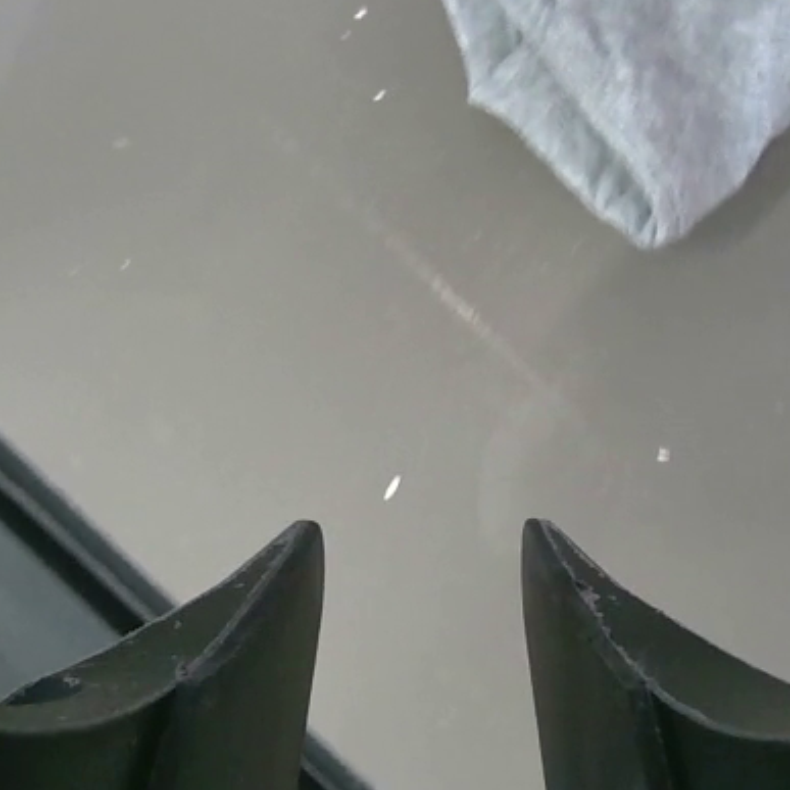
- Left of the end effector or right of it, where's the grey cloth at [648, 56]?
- right
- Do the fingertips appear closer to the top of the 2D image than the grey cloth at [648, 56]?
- no
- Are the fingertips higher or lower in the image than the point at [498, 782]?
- higher
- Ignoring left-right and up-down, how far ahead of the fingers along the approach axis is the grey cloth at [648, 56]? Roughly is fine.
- approximately 0.11 m
